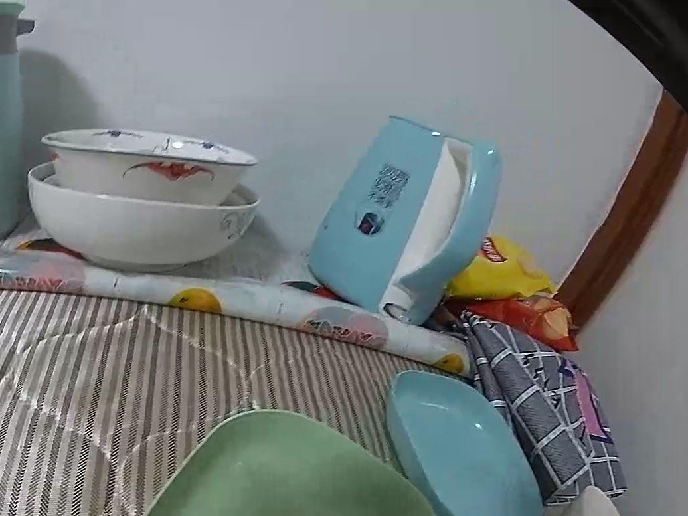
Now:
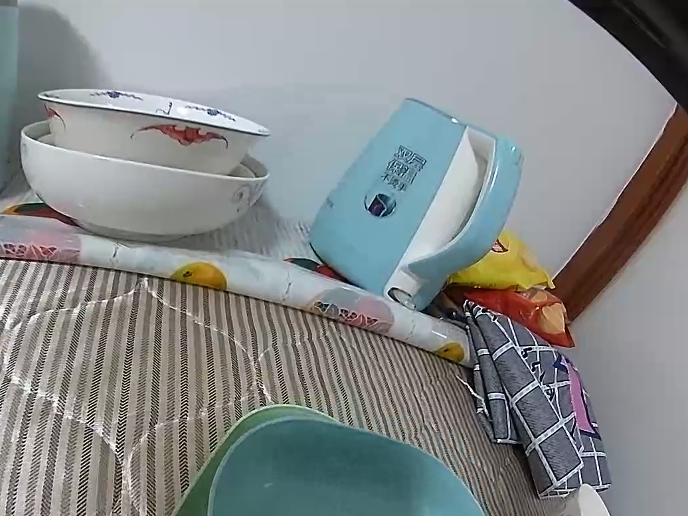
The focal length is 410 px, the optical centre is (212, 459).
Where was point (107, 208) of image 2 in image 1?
[106, 242]
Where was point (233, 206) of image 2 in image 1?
[223, 234]
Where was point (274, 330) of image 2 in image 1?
[267, 349]
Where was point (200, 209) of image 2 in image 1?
[191, 239]
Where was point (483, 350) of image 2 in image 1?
[482, 359]
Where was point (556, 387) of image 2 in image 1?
[563, 392]
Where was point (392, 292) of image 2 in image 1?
[387, 308]
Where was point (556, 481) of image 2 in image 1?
[561, 485]
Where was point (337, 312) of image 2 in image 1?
[330, 329]
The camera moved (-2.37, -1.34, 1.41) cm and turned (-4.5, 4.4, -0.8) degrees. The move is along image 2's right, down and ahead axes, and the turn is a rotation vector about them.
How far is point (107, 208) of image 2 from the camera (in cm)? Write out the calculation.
Same point in image 1: (106, 242)
Lens distortion: too large to triangulate
Estimated depth: about 21.4 cm
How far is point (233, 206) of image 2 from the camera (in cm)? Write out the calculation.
Same point in image 1: (223, 234)
Lens distortion: too large to triangulate
Estimated depth: about 23.9 cm
